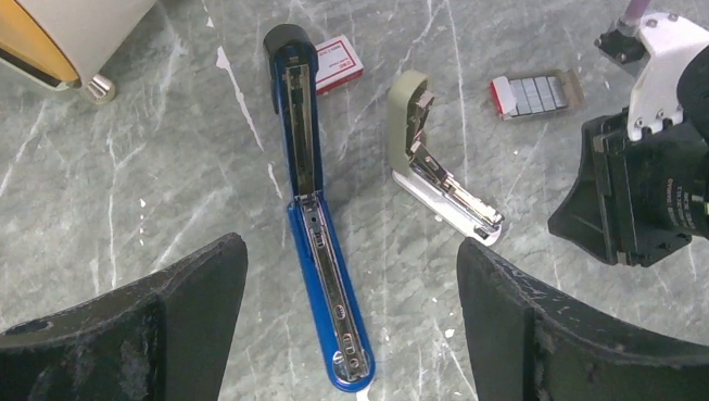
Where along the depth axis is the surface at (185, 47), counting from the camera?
40.0 cm.
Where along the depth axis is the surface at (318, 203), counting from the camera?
35.8 cm.
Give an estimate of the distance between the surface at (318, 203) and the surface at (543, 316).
28.3 cm.
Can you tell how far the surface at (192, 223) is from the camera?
37.1 cm.
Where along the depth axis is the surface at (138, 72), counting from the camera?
38.9 cm.
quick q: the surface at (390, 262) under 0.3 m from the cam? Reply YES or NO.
NO.
